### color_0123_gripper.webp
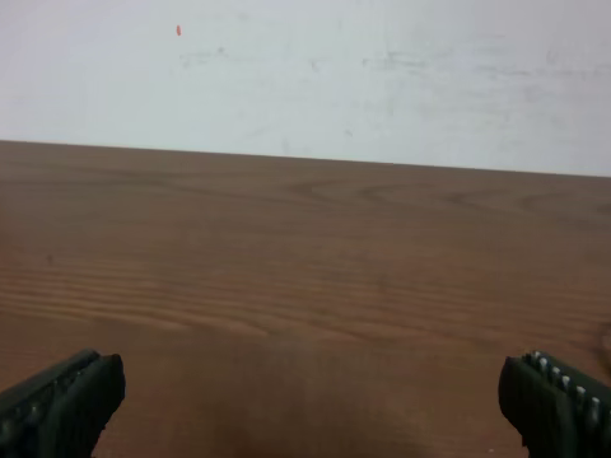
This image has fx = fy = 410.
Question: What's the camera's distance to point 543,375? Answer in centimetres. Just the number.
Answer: 8.2

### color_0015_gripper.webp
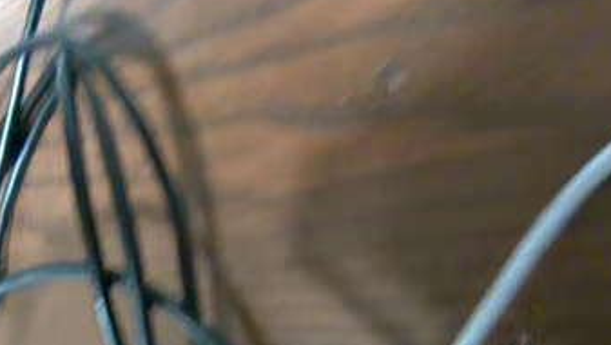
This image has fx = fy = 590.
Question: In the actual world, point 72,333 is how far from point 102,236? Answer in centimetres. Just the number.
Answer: 4.2

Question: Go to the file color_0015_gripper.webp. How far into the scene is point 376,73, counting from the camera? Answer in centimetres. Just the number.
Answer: 12.5

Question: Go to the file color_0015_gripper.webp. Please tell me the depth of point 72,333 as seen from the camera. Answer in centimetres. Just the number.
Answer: 20.1

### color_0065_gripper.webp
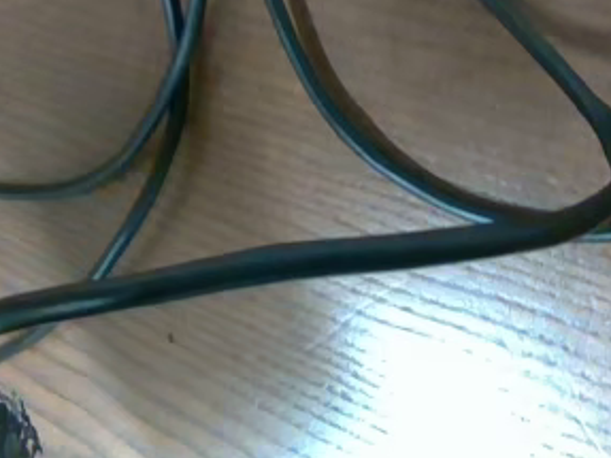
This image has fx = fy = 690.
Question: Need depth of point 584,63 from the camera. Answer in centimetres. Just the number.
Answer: 15.6

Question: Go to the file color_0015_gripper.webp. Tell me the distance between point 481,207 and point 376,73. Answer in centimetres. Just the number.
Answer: 3.6

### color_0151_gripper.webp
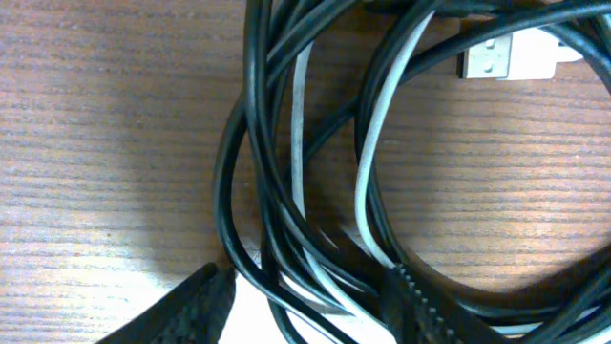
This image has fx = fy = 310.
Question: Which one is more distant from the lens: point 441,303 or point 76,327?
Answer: point 76,327

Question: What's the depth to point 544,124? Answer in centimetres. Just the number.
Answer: 9.5

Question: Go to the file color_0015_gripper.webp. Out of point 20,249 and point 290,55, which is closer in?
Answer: point 290,55

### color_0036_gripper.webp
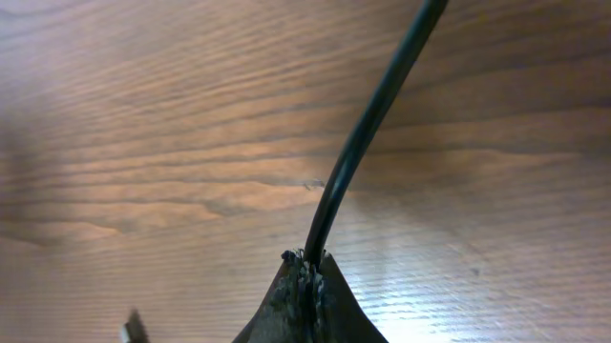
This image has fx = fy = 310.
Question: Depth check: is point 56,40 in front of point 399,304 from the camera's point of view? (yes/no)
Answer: no

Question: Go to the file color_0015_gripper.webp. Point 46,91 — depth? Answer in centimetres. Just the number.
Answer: 21.8

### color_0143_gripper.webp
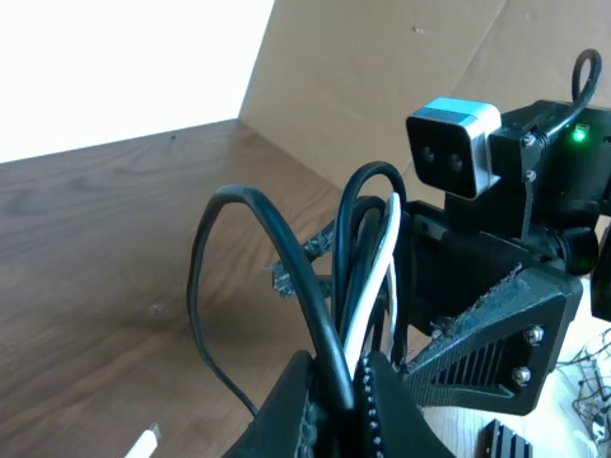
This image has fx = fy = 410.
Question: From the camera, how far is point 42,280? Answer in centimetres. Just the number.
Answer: 47.5

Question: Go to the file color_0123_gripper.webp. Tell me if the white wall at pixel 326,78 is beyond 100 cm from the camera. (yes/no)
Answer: no

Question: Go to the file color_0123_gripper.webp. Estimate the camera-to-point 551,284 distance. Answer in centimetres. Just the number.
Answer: 38.6

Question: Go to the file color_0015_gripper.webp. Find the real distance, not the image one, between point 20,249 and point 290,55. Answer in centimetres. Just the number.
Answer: 15.8

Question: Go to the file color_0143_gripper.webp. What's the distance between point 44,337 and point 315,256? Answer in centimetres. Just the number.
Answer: 34.2

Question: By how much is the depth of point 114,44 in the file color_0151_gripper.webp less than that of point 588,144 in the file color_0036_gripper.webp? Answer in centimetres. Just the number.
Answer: 6.7

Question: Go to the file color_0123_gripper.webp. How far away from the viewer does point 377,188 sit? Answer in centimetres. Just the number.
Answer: 54.0

